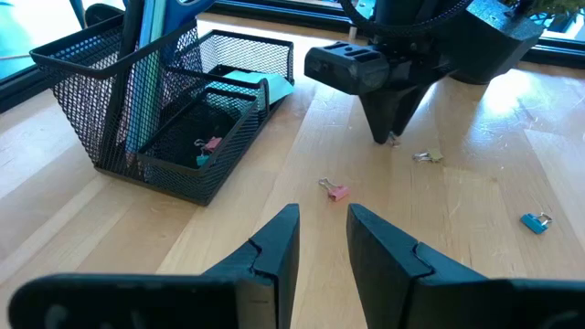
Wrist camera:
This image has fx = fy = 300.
Looking at the image, how far left or right of the fingertips is the pink binder clip at (334, 190) (millimeters)? Use a full sentence.
Taken left-right from the claw, the pink binder clip at (334, 190) is located 21 millimeters to the right.
How far should the end effector advance along its axis to be level with the pink binder clip at (334, 190) (millimeters)? Use a full sentence.
The forward distance from the fingertips along the gripper's axis to the pink binder clip at (334, 190) is 125 millimeters.
